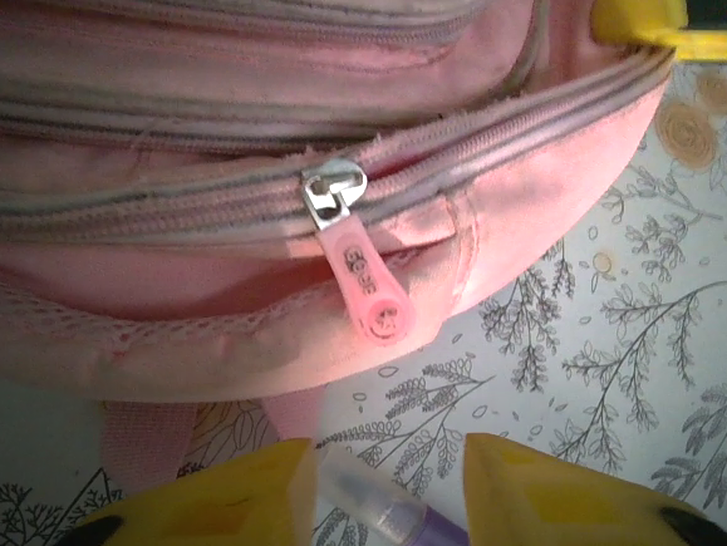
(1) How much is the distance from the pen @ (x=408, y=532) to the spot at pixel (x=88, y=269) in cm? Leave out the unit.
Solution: 12.2
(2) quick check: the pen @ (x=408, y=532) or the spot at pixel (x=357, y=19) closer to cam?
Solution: spot at pixel (x=357, y=19)
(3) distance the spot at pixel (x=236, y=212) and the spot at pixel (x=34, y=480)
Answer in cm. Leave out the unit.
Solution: 9.5
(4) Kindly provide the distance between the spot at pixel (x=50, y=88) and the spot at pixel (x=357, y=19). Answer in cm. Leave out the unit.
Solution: 7.7
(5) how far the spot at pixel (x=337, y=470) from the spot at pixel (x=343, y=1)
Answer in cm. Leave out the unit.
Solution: 13.5
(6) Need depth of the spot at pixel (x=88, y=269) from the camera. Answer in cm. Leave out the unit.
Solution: 11.9
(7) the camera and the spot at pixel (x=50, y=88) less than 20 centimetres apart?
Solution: yes
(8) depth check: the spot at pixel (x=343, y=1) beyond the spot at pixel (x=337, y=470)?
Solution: no
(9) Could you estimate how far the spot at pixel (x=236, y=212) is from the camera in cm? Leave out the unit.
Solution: 11.7
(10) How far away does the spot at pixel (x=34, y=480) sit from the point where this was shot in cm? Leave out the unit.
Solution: 13.5
